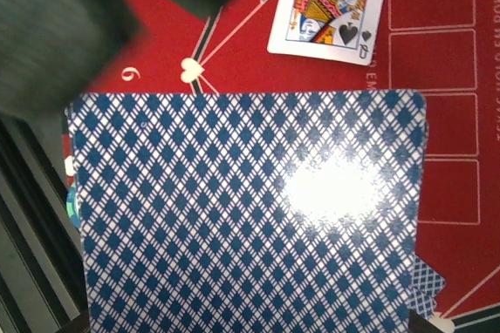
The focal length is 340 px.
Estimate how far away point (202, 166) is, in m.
0.061
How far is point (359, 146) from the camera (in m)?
0.059
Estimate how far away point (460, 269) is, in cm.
18.1
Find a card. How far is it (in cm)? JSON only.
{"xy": [326, 17], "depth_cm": 20.4}
